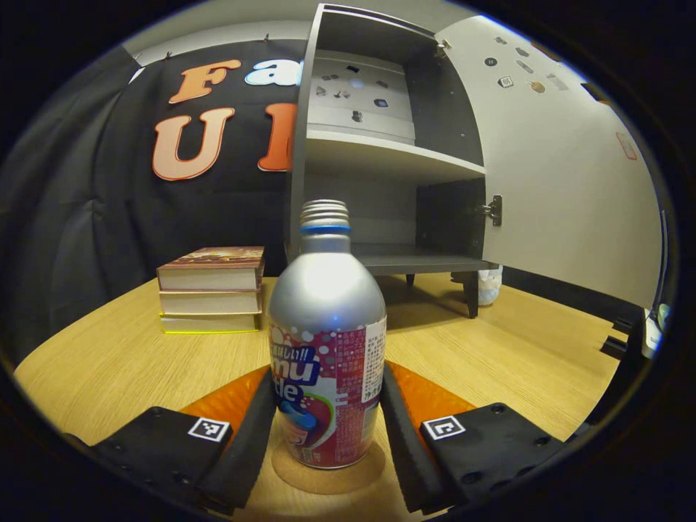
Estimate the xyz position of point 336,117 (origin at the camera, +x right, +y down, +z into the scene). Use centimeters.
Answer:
(-2.1, -44.0, 51.3)

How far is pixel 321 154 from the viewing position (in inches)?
13.26

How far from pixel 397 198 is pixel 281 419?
59.1 cm

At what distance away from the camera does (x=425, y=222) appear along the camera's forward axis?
0.570 m

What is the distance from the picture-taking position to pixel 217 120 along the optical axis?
0.544 metres

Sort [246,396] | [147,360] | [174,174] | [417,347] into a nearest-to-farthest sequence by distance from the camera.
[246,396]
[147,360]
[417,347]
[174,174]

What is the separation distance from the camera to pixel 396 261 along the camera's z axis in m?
0.357

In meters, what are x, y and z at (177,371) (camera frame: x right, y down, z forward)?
(-0.206, 0.157, 0.198)

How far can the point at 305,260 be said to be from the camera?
105 millimetres

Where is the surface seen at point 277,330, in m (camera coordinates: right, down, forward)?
(-0.031, 0.035, 0.094)

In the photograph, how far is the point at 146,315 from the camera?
12.25 inches

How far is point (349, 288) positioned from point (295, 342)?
0.114ft

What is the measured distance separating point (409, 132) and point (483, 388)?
2.331ft

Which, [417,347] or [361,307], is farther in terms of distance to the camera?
[417,347]

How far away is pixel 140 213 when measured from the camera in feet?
1.758

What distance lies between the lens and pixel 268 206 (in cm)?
64.1

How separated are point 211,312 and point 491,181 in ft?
1.796

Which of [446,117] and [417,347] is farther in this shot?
[446,117]

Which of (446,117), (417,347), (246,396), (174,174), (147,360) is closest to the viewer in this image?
(246,396)

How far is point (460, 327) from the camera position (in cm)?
38.5

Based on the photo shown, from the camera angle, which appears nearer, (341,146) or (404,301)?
(341,146)

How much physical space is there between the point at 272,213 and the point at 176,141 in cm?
46.8

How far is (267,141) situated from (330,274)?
702 mm
